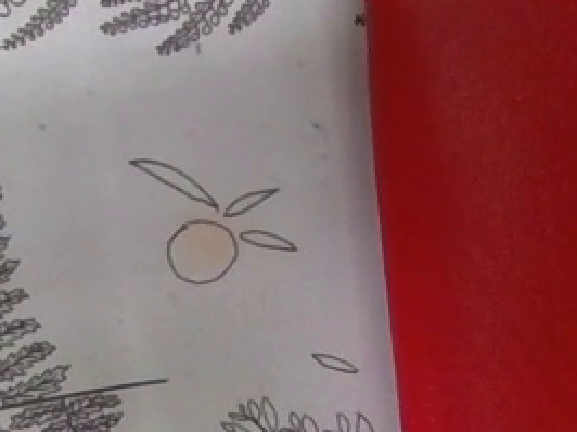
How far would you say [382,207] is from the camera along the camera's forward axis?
4.06 inches

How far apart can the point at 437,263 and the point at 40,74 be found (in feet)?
0.169

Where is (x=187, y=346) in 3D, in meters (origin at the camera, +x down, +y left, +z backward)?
(0.016, 0.012, -0.102)

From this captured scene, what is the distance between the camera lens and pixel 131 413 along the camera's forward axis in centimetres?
10.0

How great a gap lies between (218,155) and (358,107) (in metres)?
0.019

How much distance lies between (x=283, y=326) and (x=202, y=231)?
0.050ft

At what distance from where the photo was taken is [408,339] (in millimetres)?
101

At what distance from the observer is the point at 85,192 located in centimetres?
10.0

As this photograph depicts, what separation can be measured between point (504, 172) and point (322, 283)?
2.5cm

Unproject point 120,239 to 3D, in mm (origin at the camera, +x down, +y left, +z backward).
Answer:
(3, 20, -101)

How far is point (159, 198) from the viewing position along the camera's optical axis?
0.102 metres

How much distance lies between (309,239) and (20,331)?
3.7cm

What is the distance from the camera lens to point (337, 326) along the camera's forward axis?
4.23 inches

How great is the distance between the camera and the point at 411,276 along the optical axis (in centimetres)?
10.0

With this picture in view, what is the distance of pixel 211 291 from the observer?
0.103 m

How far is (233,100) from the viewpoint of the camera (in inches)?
4.15

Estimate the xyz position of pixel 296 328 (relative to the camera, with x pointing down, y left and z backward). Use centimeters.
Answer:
(1.4, -0.1, -10.6)
